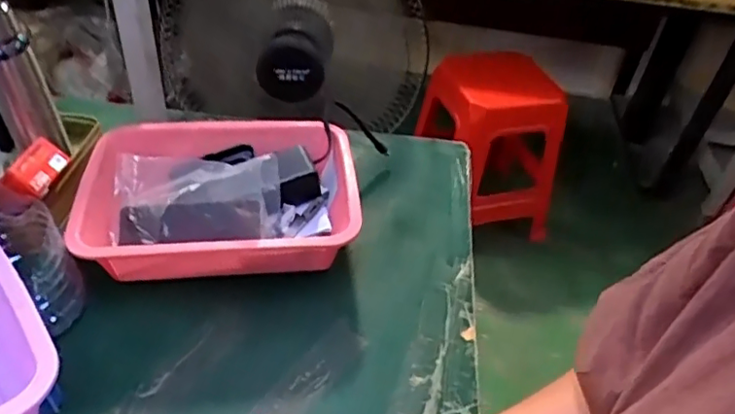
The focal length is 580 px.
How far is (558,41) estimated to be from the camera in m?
1.967

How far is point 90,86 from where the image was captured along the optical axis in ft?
5.896

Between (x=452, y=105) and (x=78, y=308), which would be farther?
(x=452, y=105)

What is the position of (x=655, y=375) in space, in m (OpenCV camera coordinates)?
(0.126, 0.074, 0.255)

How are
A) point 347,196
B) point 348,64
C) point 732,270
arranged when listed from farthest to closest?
point 348,64 → point 347,196 → point 732,270

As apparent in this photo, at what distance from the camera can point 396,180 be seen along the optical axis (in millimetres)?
796

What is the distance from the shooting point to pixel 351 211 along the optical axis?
2.065 ft

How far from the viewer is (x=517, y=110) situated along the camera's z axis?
1.421m

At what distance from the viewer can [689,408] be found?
7.92 inches

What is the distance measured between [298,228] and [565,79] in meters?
1.982

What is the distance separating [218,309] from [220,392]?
0.096 m

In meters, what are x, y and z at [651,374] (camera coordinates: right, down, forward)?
(0.125, 0.074, 0.258)

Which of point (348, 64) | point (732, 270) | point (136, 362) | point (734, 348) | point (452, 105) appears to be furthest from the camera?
point (452, 105)

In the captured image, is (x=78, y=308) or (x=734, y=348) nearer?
(x=734, y=348)

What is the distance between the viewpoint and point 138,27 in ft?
2.153

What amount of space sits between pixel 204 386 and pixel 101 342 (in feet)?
0.381

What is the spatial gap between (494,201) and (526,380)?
1.553 ft

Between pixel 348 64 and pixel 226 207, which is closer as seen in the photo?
pixel 226 207

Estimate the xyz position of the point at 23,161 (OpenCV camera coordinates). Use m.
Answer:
(-0.361, -0.048, 0.614)

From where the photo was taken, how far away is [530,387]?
146.5 cm

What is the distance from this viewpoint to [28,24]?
1.791 m

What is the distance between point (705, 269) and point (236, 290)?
18.74 inches

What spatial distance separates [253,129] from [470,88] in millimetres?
823
